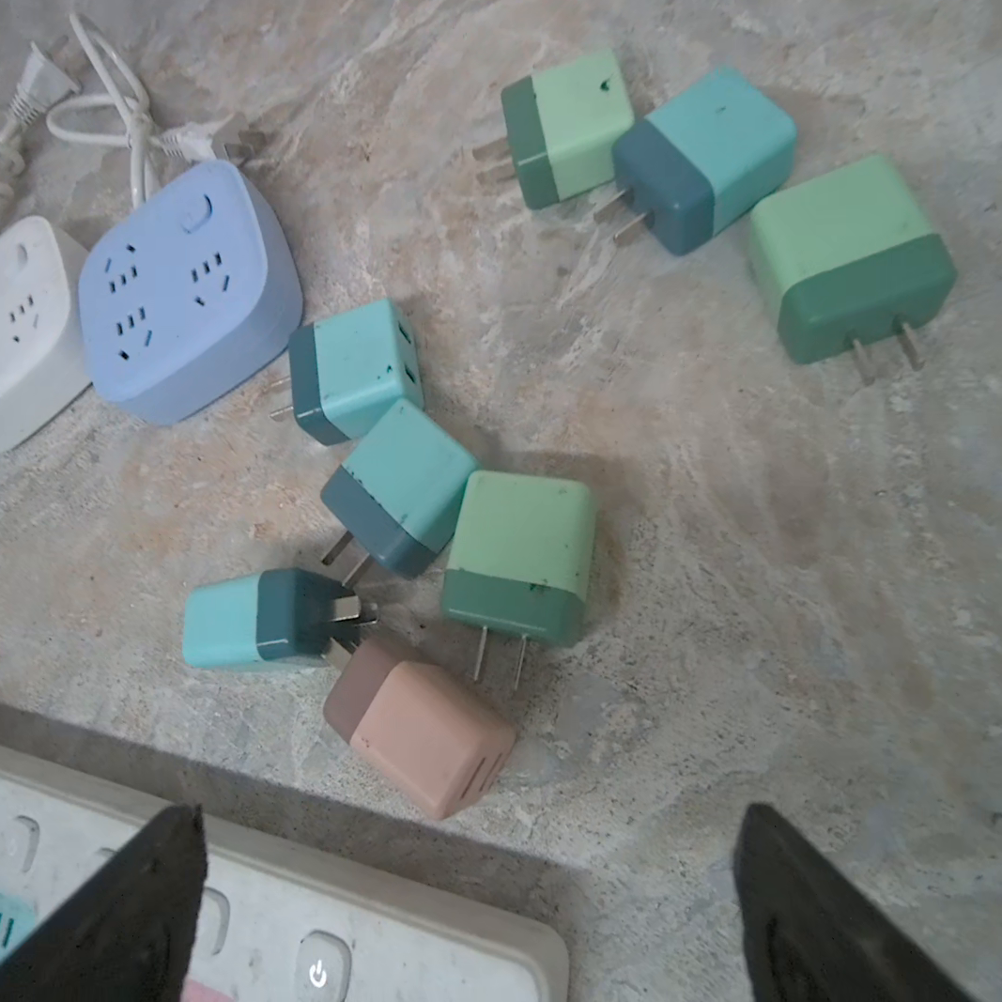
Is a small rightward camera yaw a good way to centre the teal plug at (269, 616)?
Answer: no
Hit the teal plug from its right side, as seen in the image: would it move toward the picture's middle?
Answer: no
